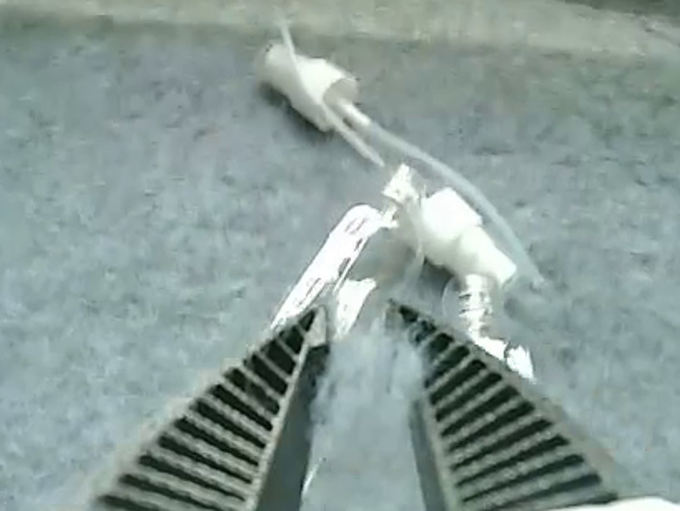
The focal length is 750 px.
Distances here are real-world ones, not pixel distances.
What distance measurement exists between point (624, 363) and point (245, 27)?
21.6 cm

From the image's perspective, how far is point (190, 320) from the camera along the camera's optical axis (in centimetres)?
25.4

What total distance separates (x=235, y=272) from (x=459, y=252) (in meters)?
0.078

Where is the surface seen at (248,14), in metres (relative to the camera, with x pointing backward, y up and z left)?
(-0.344, 0.111, 0.042)

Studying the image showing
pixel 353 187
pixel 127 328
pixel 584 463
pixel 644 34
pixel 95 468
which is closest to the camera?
pixel 584 463

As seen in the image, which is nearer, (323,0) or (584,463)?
(584,463)

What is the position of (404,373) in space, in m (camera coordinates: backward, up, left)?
(-0.118, -0.018, -0.010)

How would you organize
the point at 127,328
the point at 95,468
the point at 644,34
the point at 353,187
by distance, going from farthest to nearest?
1. the point at 644,34
2. the point at 353,187
3. the point at 127,328
4. the point at 95,468

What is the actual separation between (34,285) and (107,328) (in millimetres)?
32

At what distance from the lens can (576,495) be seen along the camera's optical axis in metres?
0.087

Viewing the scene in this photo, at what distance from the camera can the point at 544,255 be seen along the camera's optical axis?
27.1 cm

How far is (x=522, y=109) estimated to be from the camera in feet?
1.028

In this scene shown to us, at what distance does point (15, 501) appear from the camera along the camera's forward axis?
0.221 m

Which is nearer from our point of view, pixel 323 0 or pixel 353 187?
pixel 353 187

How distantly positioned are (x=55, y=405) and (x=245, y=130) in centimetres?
12.5

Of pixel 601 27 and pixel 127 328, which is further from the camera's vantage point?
pixel 601 27

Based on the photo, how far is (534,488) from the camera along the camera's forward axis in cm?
8.9

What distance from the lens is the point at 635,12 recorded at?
1.151ft

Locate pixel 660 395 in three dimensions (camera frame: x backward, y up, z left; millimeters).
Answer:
(-241, -45, -103)

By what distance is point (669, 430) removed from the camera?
235 millimetres

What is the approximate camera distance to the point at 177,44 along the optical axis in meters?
0.331

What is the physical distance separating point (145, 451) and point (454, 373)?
0.043 m

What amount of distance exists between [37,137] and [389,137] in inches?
5.44
